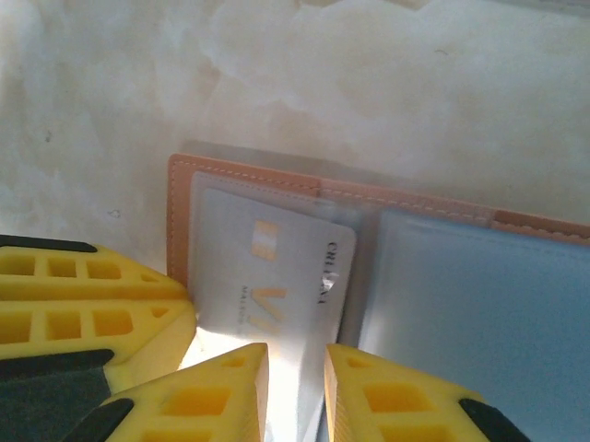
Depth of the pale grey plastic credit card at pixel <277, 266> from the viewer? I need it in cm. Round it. 11 cm
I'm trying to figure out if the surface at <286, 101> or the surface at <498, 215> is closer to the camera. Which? the surface at <498, 215>
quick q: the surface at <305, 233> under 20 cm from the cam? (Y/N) Y
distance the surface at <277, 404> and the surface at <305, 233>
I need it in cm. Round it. 6 cm
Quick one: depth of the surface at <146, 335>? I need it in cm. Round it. 10 cm
